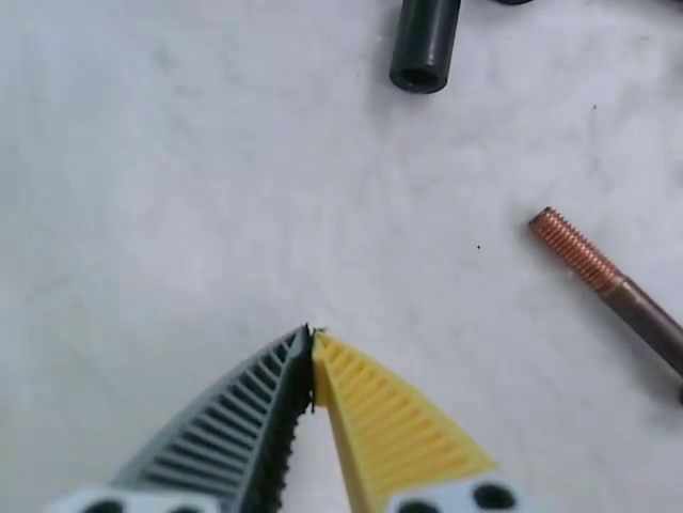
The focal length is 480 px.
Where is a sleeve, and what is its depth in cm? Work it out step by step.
Position in the image: (426, 43)
Edges: (395, 39), (451, 49)
Size in the image = √((451 - 395)² + (49 - 39)²) = 57 px
Actual size ≈ 1.7 cm
Depth = focal length × actual size / size in the image = 480 × 1.7 / 57 = 14.3 cm
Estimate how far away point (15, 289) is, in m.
0.15
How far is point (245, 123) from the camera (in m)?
0.16
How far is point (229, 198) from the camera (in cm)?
15.4
